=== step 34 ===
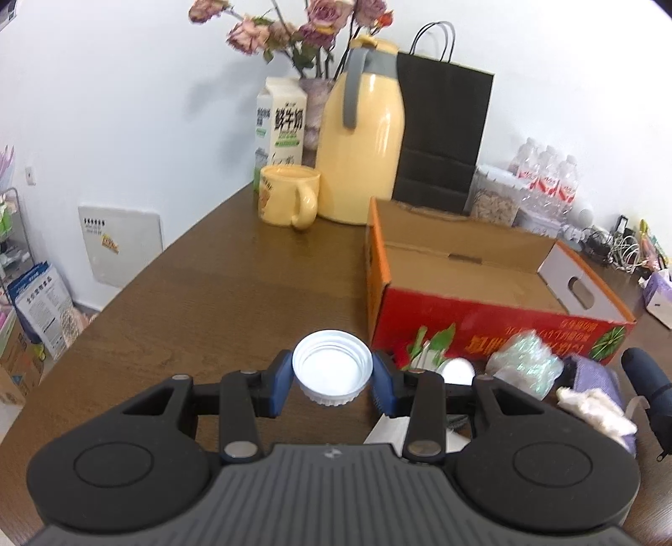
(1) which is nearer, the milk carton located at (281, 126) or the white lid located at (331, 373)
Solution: the white lid
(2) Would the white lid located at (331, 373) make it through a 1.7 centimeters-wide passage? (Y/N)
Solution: N
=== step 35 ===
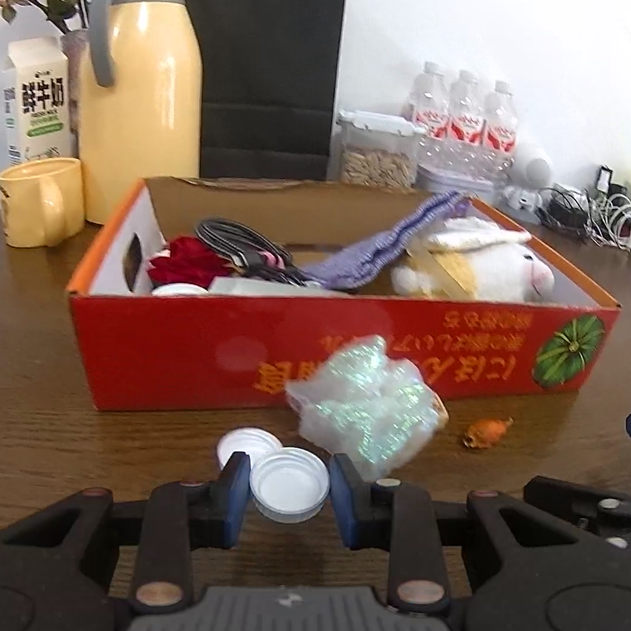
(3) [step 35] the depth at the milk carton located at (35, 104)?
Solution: 42.0 centimeters
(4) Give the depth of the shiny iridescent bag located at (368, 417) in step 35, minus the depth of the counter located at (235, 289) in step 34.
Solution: -15.3 centimeters
